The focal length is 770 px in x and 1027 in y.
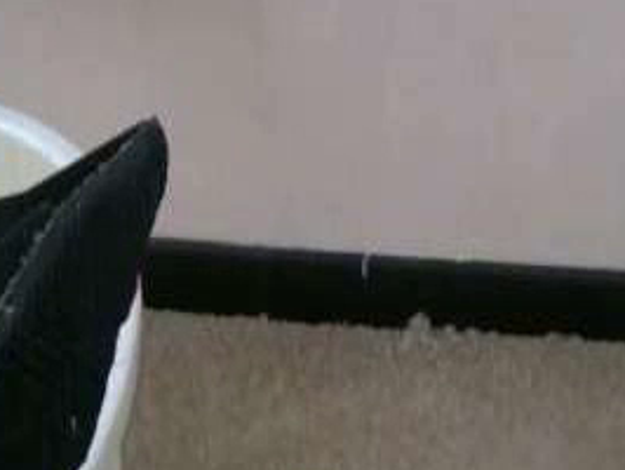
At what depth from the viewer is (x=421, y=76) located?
54.2 cm

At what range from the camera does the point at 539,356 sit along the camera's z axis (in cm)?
58.8

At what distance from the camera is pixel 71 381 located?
3.62 inches

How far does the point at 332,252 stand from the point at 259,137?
0.296 ft

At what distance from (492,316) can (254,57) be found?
23.7 centimetres

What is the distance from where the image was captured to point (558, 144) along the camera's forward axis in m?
0.545

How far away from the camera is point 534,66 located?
524 mm

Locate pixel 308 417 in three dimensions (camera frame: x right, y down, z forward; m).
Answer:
(-0.001, 0.100, 0.584)

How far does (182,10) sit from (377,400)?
0.256 m

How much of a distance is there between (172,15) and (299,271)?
17.7 centimetres

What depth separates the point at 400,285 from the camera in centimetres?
60.3

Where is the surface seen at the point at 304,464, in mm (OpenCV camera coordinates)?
(-4, 120, 559)

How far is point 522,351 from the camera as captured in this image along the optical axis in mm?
591

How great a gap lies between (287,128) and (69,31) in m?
0.166

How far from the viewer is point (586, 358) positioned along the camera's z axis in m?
0.582

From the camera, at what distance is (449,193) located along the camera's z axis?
0.577m

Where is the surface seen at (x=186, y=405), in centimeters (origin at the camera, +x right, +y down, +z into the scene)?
(-9.2, 9.4, 60.3)
